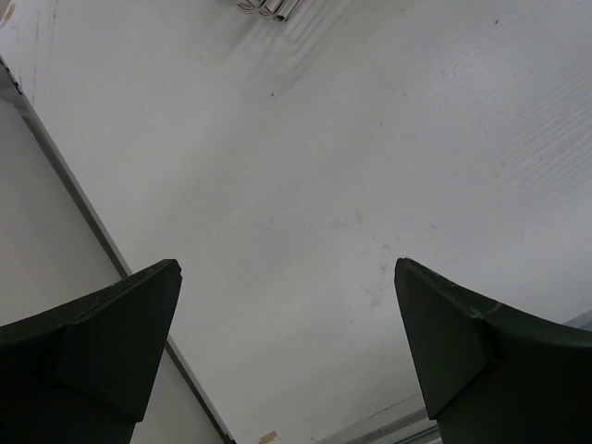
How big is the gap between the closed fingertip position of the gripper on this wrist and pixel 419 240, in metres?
0.194

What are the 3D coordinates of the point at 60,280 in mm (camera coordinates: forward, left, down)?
(482, 320, 72)

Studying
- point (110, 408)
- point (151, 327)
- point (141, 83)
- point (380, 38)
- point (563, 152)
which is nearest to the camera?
point (110, 408)

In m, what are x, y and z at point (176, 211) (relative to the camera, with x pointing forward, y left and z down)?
(0.418, 0.141, -0.018)

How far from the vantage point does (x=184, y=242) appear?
0.418 meters

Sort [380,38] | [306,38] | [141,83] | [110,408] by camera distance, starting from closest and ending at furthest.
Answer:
[110,408], [380,38], [306,38], [141,83]

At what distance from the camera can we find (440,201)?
11.77 inches

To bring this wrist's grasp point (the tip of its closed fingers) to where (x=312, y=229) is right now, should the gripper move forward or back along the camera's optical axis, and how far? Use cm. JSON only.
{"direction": "forward", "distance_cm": 20.1}

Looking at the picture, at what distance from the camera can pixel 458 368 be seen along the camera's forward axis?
3.59 inches

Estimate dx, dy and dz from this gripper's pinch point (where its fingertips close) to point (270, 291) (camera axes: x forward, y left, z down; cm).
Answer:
(22.8, 2.3, 5.1)

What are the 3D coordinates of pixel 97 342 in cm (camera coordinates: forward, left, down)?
(9.1, 5.1, 2.9)

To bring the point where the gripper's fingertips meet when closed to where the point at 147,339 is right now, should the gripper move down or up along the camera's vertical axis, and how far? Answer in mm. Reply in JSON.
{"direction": "down", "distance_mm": 21}

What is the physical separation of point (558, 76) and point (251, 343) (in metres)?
0.362

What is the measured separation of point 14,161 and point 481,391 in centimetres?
67.7

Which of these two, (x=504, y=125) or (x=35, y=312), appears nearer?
(x=504, y=125)

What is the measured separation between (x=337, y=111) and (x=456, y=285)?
0.822ft

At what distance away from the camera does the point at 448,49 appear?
0.284 m

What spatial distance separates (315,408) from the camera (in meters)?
0.371

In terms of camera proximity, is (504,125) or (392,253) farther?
(392,253)

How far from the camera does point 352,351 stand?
347mm

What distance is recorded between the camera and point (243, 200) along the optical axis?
0.378 m

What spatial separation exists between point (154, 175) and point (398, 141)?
28.2 cm

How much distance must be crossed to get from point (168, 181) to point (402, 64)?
0.277 metres

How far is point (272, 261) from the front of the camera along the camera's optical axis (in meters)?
0.372

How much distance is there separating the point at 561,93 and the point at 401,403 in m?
0.285

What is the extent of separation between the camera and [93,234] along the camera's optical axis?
567mm
